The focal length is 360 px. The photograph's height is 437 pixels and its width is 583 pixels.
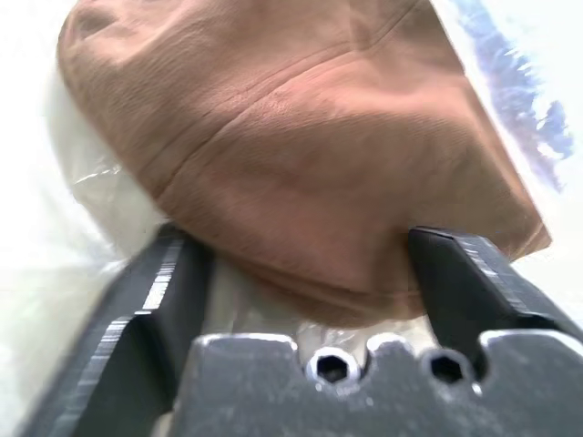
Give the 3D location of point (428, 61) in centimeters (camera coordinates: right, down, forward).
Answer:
(4.8, -5.3, 11.9)

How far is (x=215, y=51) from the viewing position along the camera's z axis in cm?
8.1

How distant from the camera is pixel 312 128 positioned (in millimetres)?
82

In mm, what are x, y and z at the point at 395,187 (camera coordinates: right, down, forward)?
(29, -9, 95)

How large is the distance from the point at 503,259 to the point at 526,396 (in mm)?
31

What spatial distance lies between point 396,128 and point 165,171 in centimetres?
5.8

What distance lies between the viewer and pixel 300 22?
0.10 m

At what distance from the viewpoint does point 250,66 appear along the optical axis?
0.09 m

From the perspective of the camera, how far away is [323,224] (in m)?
0.09

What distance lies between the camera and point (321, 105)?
85 millimetres

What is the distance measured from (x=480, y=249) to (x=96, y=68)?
9.3 cm

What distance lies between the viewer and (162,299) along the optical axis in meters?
0.06

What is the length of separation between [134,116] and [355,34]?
0.07 metres

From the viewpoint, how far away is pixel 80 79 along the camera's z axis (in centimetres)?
8.1

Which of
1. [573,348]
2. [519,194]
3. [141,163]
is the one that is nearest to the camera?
[573,348]

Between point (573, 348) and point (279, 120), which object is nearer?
point (573, 348)

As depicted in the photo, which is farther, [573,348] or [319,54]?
[319,54]

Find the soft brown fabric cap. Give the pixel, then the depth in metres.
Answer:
(300, 155), 0.082 metres
